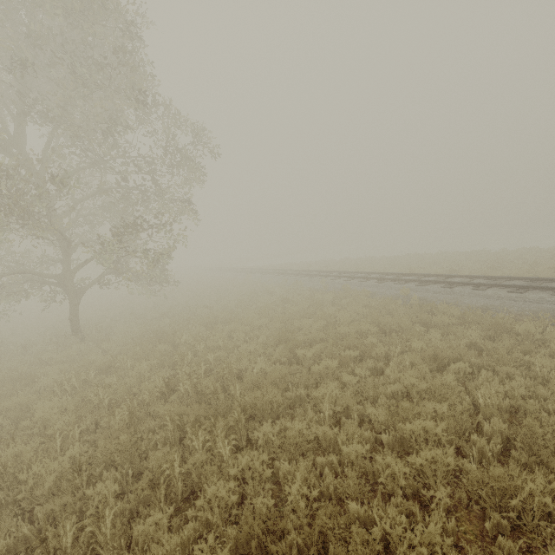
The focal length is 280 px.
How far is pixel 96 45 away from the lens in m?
11.0

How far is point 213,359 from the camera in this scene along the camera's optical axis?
8531mm

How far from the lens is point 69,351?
10711 millimetres

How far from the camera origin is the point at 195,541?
12.0ft

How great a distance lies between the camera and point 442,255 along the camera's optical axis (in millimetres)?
25031

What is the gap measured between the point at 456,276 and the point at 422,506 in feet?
41.4

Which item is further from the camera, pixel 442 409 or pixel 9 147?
pixel 9 147

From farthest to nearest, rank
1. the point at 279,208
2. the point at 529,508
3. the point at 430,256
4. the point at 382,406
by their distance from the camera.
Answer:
1. the point at 279,208
2. the point at 430,256
3. the point at 382,406
4. the point at 529,508

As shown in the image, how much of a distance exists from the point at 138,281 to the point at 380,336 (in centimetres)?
1341

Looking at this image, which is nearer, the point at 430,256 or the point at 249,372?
the point at 249,372

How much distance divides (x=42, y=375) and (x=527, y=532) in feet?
39.8

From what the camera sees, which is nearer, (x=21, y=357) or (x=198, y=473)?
(x=198, y=473)

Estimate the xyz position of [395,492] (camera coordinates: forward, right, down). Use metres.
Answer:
(3.93, 1.66, 3.04)

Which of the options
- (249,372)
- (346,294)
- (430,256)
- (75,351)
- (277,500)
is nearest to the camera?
(277,500)

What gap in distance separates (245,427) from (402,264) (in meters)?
19.3

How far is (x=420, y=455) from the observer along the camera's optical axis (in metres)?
4.16

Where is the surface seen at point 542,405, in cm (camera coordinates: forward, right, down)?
(502, 479, 231)

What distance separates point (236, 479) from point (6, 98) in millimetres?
17961

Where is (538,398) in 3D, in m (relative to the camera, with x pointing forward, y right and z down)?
(5.31, 4.99, 2.31)

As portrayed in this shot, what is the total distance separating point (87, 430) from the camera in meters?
6.19

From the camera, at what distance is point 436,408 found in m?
4.92
